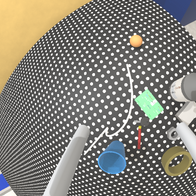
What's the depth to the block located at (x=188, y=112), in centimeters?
Somewhere near 23.6 cm.
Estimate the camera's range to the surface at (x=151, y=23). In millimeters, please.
302 mm from the camera.
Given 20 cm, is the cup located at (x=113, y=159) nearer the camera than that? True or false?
False
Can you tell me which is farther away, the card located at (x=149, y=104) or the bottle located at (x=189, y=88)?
The farther one is the card.
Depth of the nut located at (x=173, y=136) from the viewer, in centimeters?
The depth is 26.2 cm.
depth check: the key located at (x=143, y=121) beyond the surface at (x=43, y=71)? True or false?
False
